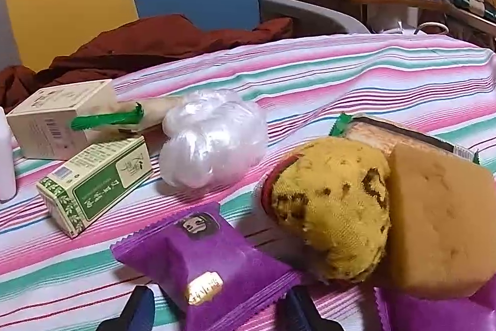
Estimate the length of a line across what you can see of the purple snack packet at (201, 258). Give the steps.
True size ≈ 5.3 cm
Endpoints: (171, 215), (246, 320)
Apparent size = √((246 − 171)² + (320 − 215)²) = 129 px
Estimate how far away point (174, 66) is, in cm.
35.0
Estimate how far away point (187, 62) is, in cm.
35.4
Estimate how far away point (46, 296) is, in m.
0.14
